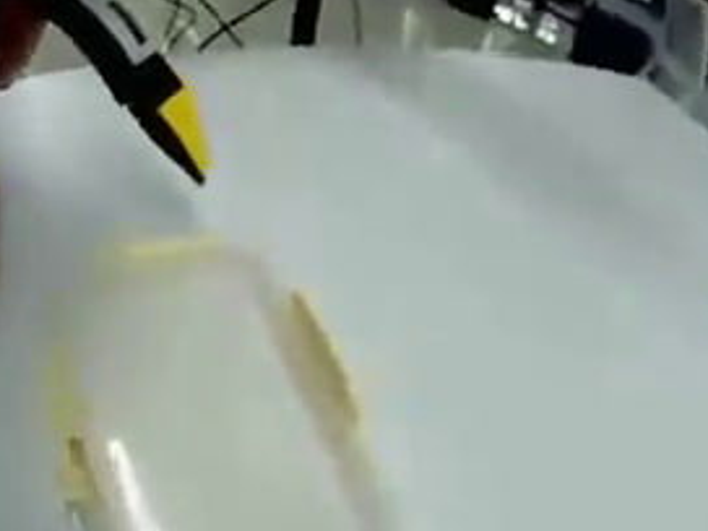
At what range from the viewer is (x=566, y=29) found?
4.347 metres

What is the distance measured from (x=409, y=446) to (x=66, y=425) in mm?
139

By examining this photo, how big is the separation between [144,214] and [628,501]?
291 mm

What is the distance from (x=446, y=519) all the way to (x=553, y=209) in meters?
0.273

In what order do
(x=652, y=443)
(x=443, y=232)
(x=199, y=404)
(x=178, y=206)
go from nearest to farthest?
(x=199, y=404) → (x=652, y=443) → (x=178, y=206) → (x=443, y=232)

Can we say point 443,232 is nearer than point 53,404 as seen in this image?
No

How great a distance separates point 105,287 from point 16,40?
0.133m

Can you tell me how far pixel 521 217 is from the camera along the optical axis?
378mm

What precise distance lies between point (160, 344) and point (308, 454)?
0.080 meters

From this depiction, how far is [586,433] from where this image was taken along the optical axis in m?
0.247

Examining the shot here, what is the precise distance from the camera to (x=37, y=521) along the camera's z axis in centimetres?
15.3

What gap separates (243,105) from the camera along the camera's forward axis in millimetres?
414

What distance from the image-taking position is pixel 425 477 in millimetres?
208

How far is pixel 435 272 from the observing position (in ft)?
1.008

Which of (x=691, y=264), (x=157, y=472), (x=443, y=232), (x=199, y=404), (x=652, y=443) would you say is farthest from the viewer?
(x=691, y=264)

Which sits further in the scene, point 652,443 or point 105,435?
point 652,443

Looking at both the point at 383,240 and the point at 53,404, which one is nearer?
the point at 53,404

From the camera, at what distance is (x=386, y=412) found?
0.228 metres

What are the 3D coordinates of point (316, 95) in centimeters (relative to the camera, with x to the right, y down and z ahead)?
(-2.6, -14.5, 45.5)

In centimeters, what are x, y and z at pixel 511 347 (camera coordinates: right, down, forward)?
(8.3, 3.9, 27.8)

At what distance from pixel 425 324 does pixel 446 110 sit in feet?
0.925

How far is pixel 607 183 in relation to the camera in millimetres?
475

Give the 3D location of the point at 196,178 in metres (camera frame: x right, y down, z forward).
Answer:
(-0.076, -0.044, 0.264)
